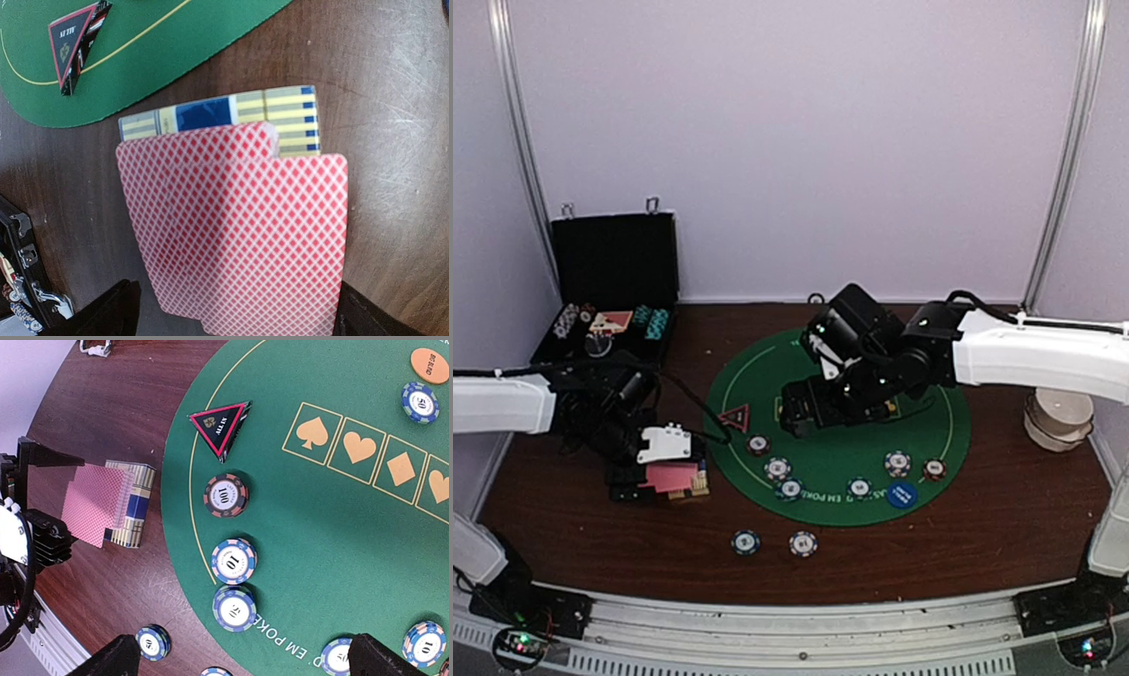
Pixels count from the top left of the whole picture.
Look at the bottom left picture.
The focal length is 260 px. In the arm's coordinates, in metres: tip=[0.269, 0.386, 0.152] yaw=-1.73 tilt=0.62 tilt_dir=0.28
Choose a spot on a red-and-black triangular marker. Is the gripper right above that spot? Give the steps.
Red-and-black triangular marker: at (219, 426)
Spot straight below the gripper: (288, 598)
Gap right in the image ≈ -0.058 m
Gap up in the image ≈ 0.164 m
Image right, in the arm's axes = (cos(yaw), sin(yaw)) = (cos(-1.73), sin(-1.73)) = (-0.159, -0.987)
Image up, in the arm's axes = (-sin(yaw), cos(yaw)) = (0.987, -0.159)
Move = gap right * image right + gap up * image up = -0.058 * (-0.159, -0.987) + 0.164 * (0.987, -0.159) = (0.171, 0.031) m
New position = tip + move = (0.269, 0.386) + (0.171, 0.031) = (0.440, 0.417) m
Length of the move = sqrt(0.171^2 + 0.031^2) = 0.174 m
Lined up (within 0.02 m)? 0.174 >= 0.02, so no
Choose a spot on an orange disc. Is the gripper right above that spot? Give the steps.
Orange disc: at (430, 365)
Spot straight below the gripper: (288, 598)
Gap right in the image ≈ 0.177 m
Gap up in the image ≈ 0.228 m
Image right, in the arm's axes = (cos(yaw), sin(yaw)) = (cos(-1.73), sin(-1.73)) = (-0.159, -0.987)
Image up, in the arm's axes = (-sin(yaw), cos(yaw)) = (0.987, -0.159)
Move = gap right * image right + gap up * image up = 0.177 * (-0.159, -0.987) + 0.228 * (0.987, -0.159) = (0.197, -0.211) m
New position = tip + move = (0.269, 0.386) + (0.197, -0.211) = (0.466, 0.175) m
Length of the move = sqrt(0.197^2 + (-0.211)^2) = 0.289 m
Lined up (within 0.02 m)? 0.289 >= 0.02, so no
